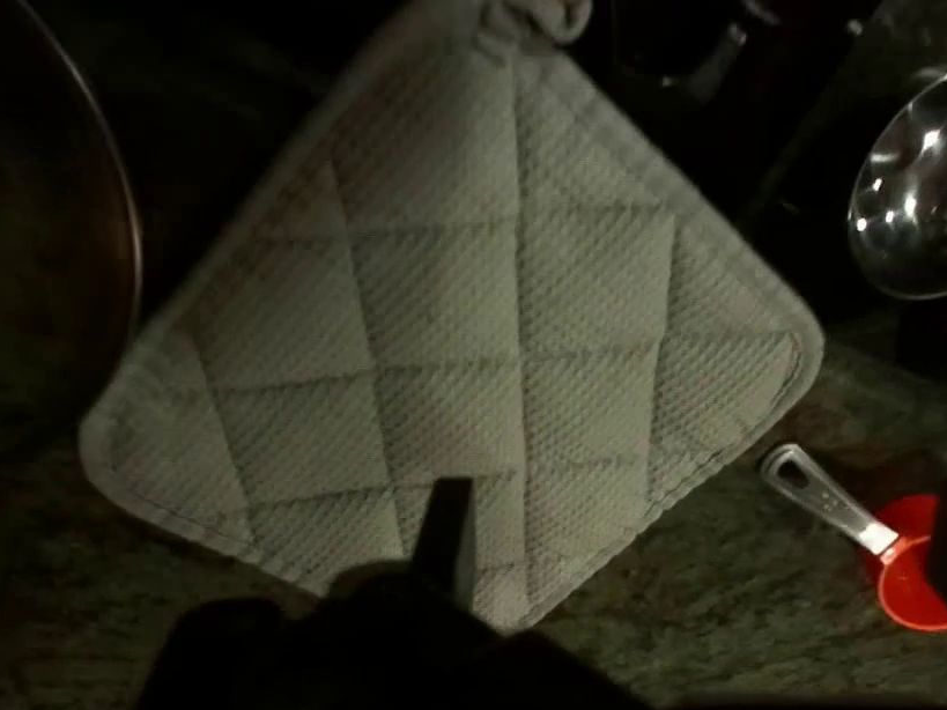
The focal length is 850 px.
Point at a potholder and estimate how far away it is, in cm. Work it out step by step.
Location: (479, 308)
Edges: (195, 540), (661, 157)
Span in the image = sqrt((661 - 195)**2 + (540 - 157)**2) = 603 px
Physical span ~ 20.9 cm
Depth = focal length * physical span / span in the image = 850 * 20.9 / 603 = 29.5 cm
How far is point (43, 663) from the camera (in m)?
0.335
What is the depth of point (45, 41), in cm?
21.1
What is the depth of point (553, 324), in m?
0.290
